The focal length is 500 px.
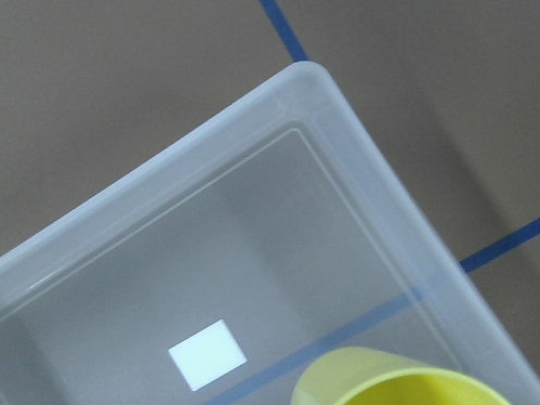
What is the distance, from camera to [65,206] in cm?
36.3

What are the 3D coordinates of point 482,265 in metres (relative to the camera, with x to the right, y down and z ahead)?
(0.152, 0.045, 0.362)

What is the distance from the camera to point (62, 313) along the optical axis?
1.181 ft

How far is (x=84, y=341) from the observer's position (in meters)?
0.36

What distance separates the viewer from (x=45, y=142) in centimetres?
36.3

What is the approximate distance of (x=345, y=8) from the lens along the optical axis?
0.36 metres

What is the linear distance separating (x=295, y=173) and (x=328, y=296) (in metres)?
0.09

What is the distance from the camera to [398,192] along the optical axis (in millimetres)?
278

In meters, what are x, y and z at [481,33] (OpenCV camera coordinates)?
(0.150, -0.121, 0.365)

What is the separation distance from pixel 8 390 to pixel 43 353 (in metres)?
0.04

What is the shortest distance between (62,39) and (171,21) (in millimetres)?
80

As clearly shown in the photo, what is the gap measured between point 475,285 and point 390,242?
0.07 metres

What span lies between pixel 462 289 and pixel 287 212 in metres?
0.13

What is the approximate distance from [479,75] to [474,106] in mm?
23

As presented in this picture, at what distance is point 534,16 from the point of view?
366mm

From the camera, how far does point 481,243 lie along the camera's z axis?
0.36 metres

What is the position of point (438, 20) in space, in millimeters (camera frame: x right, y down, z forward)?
(120, -130, 365)

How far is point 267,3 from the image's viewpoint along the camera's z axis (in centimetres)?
36.5
